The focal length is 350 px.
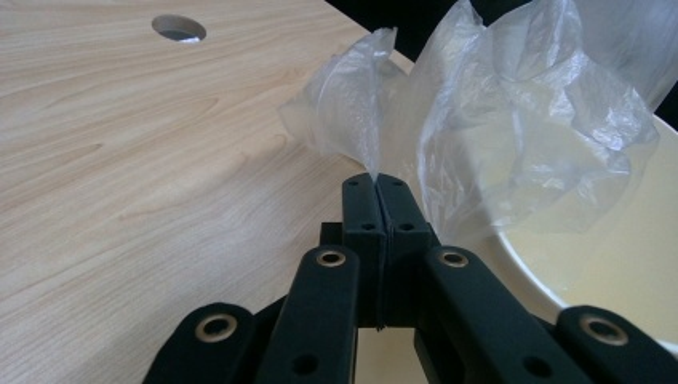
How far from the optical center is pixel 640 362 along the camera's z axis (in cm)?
5.1

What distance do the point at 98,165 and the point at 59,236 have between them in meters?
0.053

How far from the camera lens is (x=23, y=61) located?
25.2 cm

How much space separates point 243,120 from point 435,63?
0.572 feet

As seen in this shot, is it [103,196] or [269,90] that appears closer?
[103,196]

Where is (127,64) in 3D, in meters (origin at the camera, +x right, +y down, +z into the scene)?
(-0.176, -0.106, 0.286)

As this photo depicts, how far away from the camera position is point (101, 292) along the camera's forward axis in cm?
17.6

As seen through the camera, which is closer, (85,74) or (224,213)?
(224,213)

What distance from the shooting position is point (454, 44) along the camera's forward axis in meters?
0.174

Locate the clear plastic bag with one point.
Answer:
[512,136]

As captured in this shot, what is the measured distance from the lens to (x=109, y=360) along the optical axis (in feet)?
0.523

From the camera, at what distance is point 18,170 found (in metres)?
0.201

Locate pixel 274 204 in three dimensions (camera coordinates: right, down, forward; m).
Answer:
(-0.046, 0.008, 0.248)

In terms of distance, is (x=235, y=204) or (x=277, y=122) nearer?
(x=235, y=204)

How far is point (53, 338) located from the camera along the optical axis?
0.158 meters

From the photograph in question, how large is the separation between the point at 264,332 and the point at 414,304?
0.037m

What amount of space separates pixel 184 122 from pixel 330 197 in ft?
0.415

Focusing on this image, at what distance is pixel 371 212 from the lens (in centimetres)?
9.2
